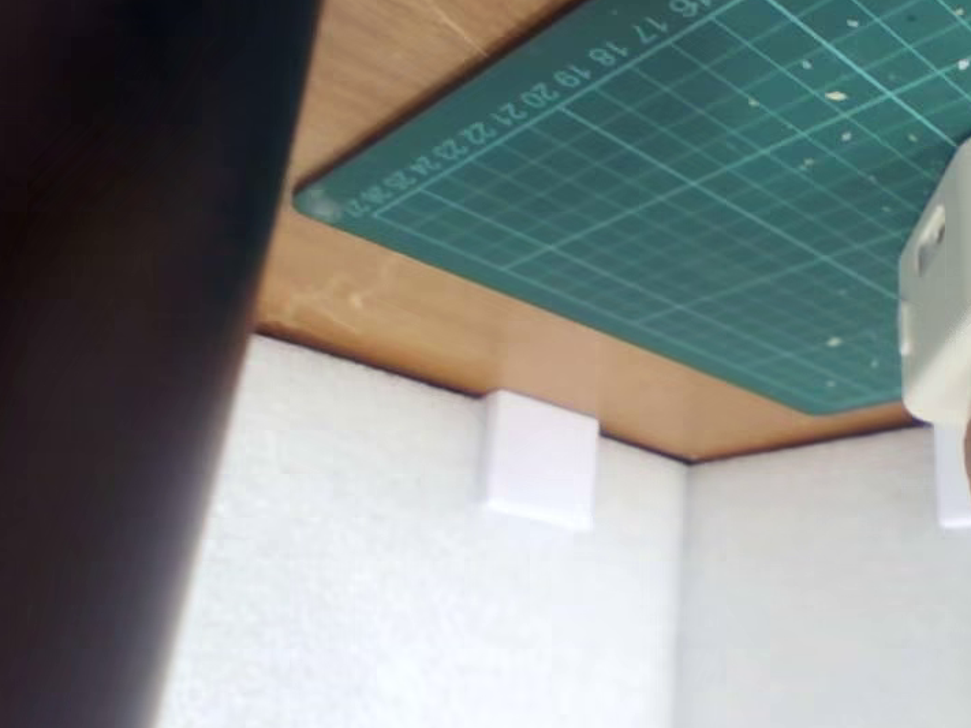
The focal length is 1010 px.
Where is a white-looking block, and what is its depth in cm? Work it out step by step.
Pixel: (538, 440)
Edge pixels: (534, 519), (542, 402)
Size in the image = √((542 - 534)² + (519 - 402)²) = 117 px
Real size ≈ 6.2 cm
Distance from the camera = focal length × real size / size in the image = 1010 × 6.2 / 117 = 53.5 cm
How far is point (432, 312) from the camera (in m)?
0.429
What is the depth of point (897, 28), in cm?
24.0
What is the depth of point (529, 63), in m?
0.262
